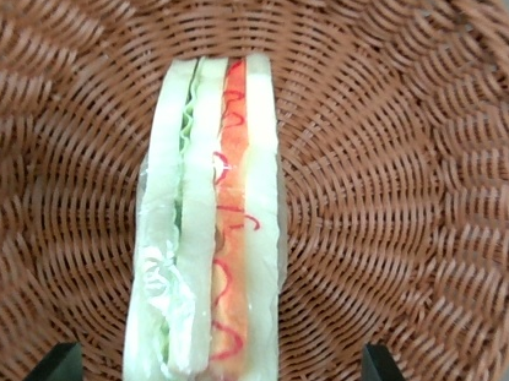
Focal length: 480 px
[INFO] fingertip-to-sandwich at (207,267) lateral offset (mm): left: 5
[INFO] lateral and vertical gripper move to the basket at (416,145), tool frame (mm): right: 95; up: 66
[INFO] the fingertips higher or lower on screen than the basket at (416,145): lower
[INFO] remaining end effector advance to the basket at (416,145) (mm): 98
